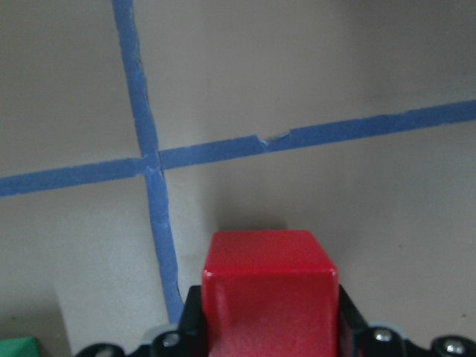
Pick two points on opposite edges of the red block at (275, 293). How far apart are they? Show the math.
Real size ≈ 5.0 cm
Opposite edges: (202, 293), (338, 293)
Size in the image = 338 - 202 = 136 px
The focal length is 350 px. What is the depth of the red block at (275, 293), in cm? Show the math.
Distance from the camera = focal length * real size / size in the image = 350 * 5.0 / 136 = 12.9 cm
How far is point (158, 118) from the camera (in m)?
0.171
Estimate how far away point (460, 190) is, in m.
0.177
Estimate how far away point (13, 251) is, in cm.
18.0
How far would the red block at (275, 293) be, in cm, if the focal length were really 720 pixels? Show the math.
Distance from the camera = focal length * real size / size in the image = 720 * 5.0 / 136 = 26.5 cm
